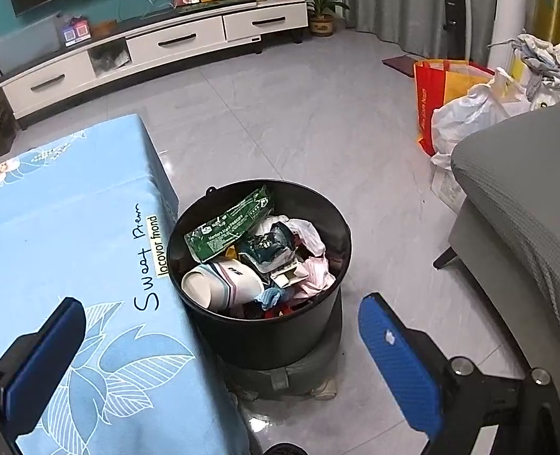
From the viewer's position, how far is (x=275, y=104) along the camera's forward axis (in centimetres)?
148.7

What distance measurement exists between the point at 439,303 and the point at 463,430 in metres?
0.840

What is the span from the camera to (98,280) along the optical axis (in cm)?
36.4

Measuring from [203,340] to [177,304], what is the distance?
2.01 inches

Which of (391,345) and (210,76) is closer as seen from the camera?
(391,345)

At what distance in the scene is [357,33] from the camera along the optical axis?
2.260 meters

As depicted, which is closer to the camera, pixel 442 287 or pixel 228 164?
pixel 442 287

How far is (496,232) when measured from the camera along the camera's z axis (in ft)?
1.917

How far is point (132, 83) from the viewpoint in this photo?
1.771 meters

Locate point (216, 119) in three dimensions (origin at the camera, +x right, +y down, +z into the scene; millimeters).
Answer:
(-278, -489, 1413)

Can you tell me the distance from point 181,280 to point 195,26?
1.842 metres

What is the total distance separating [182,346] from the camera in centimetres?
31.2

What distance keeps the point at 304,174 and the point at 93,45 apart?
143.5 centimetres

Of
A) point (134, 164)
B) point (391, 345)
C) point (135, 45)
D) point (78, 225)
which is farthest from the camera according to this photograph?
point (135, 45)

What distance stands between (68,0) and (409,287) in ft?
7.593

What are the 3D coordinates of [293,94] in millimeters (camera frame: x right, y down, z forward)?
(83, -653, 1545)

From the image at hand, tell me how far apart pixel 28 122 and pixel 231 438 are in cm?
217.9

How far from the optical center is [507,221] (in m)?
0.493

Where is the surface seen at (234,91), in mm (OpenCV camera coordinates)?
(-224, -713, 1608)

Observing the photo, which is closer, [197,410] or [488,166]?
[197,410]

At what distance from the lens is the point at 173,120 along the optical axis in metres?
1.437

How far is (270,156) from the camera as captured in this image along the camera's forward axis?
1.212 metres

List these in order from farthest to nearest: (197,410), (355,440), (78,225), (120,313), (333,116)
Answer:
(333,116), (355,440), (78,225), (120,313), (197,410)
